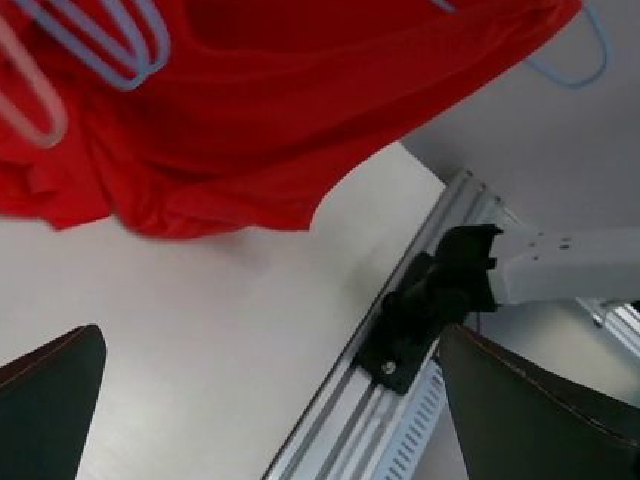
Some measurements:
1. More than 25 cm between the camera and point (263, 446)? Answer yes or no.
yes
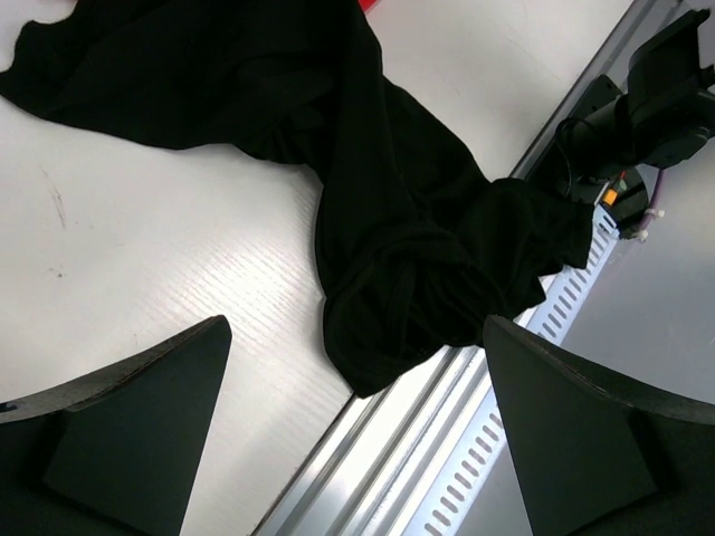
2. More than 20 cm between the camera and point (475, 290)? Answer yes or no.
yes
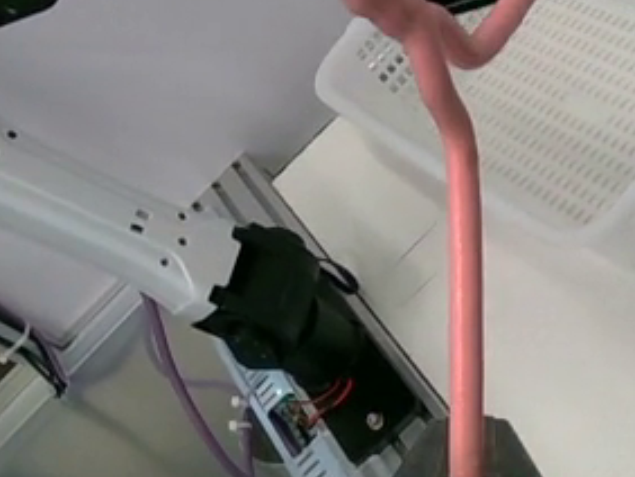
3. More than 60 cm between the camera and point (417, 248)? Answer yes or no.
yes
